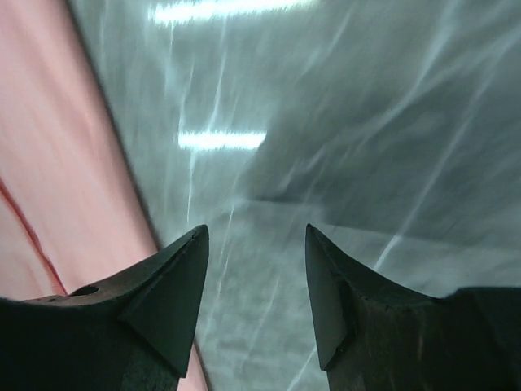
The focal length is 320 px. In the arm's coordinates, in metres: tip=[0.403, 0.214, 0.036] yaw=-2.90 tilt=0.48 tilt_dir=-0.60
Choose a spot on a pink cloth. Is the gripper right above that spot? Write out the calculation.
Pink cloth: pixel (73, 224)
Where the gripper would land: (269, 212)
Gap right in the image ≈ -0.145 m
Gap up in the image ≈ -0.040 m
Image right, in the arm's axes = (cos(yaw), sin(yaw)) = (cos(-2.90), sin(-2.90)) = (-0.971, -0.239)
Image up, in the arm's axes = (-sin(yaw), cos(yaw)) = (0.239, -0.971)
Move = gap right × image right + gap up × image up = -0.145 × (-0.971, -0.239) + (-0.040) × (0.239, -0.971) = (0.131, 0.073) m
Target = tip + move = (0.403, 0.214) + (0.131, 0.073) = (0.534, 0.287) m
Distance to move = √(0.131² + 0.073²) = 0.150 m
Lined up (within 0.02 m)? 0.150 ≥ 0.02, so no
